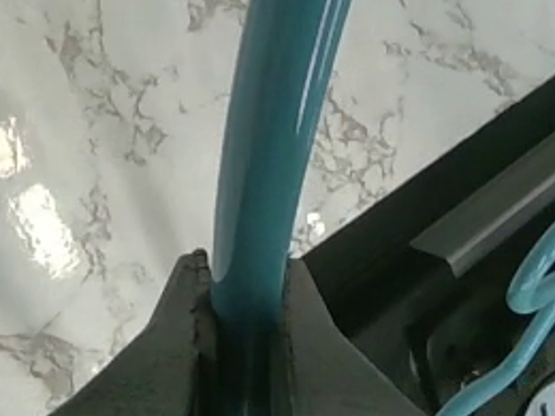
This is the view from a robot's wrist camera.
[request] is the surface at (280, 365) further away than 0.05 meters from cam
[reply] yes
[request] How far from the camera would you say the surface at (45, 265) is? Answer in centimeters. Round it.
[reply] I'd estimate 21 centimeters.
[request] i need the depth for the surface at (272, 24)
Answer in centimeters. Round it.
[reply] That's 8 centimeters.
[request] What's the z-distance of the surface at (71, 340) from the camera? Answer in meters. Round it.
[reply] Close to 0.22 meters.
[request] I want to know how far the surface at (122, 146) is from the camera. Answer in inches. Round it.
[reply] About 8 inches from the camera.
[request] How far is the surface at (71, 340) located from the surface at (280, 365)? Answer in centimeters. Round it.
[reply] Around 13 centimeters, point to point.
